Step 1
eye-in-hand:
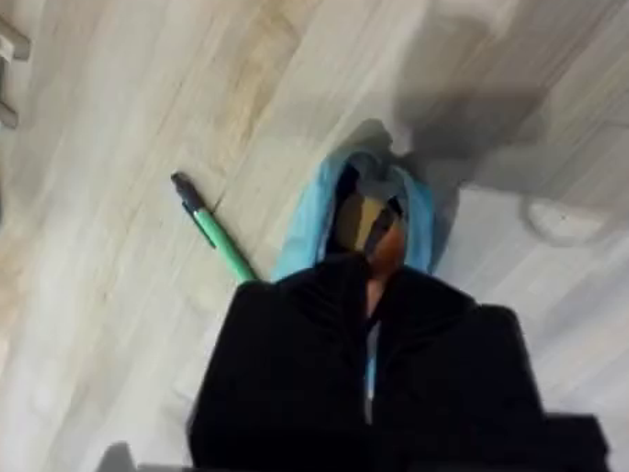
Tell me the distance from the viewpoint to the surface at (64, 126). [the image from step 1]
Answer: 41.2cm
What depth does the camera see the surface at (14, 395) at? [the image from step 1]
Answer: 65.9cm
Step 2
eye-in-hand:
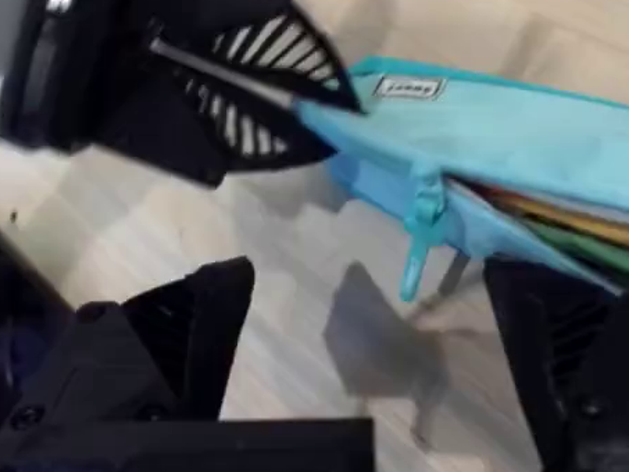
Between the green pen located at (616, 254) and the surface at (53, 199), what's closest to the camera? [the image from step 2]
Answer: The green pen located at (616, 254)
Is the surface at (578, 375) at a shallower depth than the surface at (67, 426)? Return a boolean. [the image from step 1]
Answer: True
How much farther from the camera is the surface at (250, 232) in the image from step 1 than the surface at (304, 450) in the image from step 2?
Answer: 29.3cm
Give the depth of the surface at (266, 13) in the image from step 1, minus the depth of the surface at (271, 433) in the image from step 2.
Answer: 20.4cm
